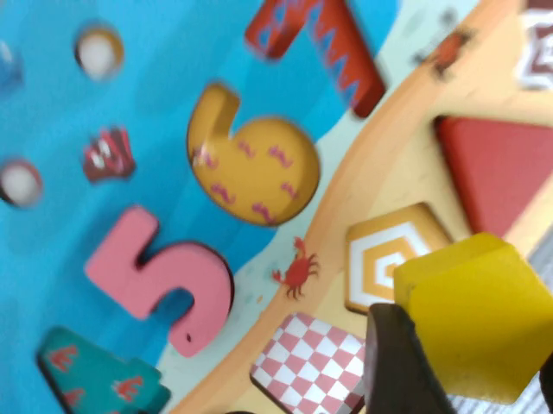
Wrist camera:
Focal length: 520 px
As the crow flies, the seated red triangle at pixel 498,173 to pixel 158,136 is 9.5 cm.
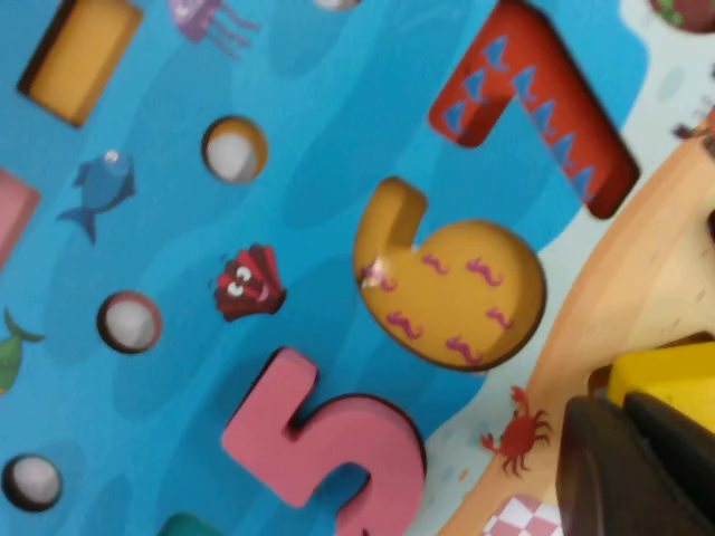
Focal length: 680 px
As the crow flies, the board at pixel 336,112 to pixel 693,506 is 9.0 cm.
